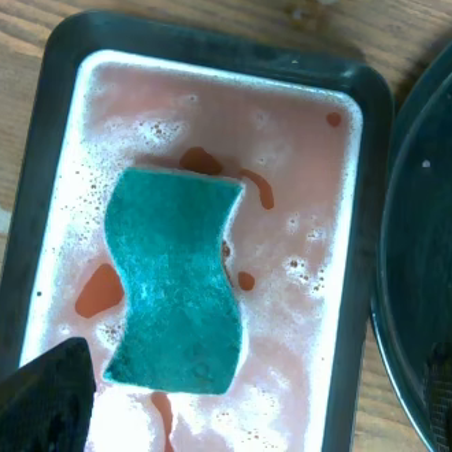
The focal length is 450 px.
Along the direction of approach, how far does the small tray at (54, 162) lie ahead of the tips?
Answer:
about 16cm
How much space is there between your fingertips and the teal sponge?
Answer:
about 14cm
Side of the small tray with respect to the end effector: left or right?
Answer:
left
